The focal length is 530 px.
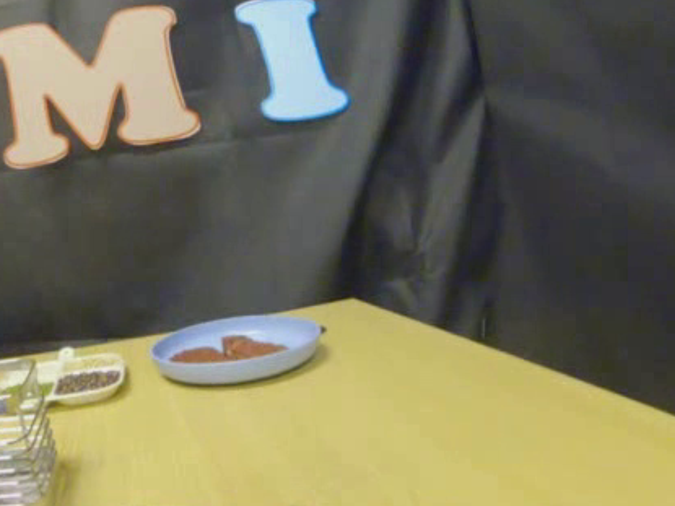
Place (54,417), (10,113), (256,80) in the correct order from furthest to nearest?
1. (256,80)
2. (10,113)
3. (54,417)

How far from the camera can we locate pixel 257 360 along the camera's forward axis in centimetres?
51.7

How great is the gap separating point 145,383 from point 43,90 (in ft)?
2.199

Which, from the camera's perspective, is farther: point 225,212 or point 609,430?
point 225,212

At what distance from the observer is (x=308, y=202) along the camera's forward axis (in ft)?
3.140

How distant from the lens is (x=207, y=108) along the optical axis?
3.059 feet

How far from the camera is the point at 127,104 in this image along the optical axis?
2.892 feet

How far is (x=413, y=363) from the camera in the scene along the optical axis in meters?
0.537

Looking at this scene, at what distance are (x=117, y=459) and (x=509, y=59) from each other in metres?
1.001

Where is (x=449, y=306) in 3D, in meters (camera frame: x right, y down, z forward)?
(0.219, 0.111, 1.010)

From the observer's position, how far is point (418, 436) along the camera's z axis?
1.263ft

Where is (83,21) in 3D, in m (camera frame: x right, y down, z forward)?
(-0.435, -0.525, 0.846)

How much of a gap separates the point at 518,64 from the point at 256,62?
1.654ft

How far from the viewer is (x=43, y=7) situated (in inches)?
32.04

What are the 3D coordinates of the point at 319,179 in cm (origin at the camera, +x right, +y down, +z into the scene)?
(-2.8, -15.1, 96.2)

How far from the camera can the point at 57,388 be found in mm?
488

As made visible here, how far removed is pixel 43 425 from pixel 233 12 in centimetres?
93.0

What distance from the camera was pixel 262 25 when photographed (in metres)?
0.950

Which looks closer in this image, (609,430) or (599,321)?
(609,430)

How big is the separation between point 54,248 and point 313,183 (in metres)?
0.485

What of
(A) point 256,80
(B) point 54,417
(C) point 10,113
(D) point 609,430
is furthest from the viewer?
(A) point 256,80

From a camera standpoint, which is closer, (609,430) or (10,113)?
(609,430)
